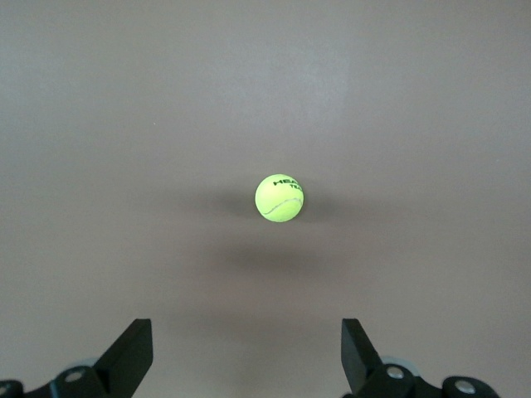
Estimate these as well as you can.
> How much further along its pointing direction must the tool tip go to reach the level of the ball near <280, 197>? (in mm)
Something like 259 mm.
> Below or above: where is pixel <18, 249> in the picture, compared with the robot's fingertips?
In the picture, pixel <18, 249> is above the robot's fingertips.
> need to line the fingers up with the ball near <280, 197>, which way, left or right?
Right for the ball near <280, 197>.
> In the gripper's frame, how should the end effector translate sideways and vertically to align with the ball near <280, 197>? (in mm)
It's 25 mm right and 46 mm up in the gripper's frame.
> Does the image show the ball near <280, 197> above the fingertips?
Yes.
